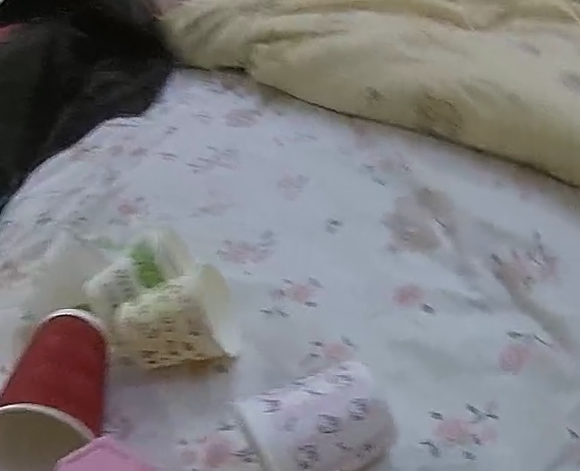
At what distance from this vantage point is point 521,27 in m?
0.651

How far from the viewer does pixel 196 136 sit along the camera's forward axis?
71.7 centimetres

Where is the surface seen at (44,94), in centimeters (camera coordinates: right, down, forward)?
(-41.7, -26.8, 89.7)

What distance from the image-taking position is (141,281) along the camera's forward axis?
0.422m

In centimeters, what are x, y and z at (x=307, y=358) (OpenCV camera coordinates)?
(1.2, 8.5, 38.3)

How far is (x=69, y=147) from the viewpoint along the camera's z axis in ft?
2.639

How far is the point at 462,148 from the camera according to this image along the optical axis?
1.757 feet

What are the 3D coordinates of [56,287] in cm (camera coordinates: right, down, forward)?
(-20.2, 3.8, 45.6)

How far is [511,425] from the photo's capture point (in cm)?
29.8

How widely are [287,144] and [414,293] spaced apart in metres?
0.299

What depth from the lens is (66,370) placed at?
0.345 meters

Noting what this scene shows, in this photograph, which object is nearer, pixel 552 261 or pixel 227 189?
pixel 552 261

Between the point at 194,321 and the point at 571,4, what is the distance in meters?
0.717

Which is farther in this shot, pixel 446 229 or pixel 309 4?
pixel 309 4

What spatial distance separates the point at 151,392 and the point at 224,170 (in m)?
0.308

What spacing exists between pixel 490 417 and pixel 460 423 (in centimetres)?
1.9

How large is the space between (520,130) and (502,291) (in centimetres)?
16.2

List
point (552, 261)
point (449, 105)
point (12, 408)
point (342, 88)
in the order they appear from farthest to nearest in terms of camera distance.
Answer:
point (342, 88) > point (449, 105) > point (552, 261) > point (12, 408)

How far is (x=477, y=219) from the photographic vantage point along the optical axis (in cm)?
44.4

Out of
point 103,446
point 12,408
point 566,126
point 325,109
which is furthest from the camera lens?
point 325,109

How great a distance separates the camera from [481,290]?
394 mm

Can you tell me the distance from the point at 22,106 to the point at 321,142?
489 millimetres
